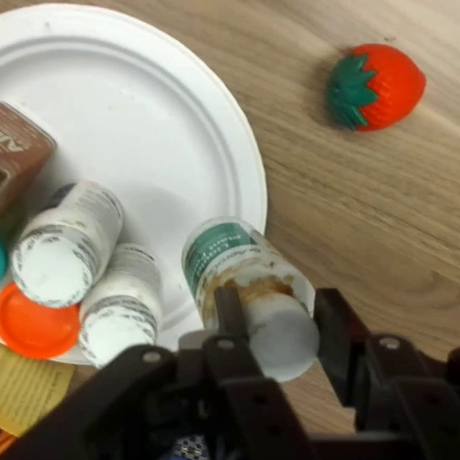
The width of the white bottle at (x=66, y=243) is 43 mm.
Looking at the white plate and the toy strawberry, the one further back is the white plate.
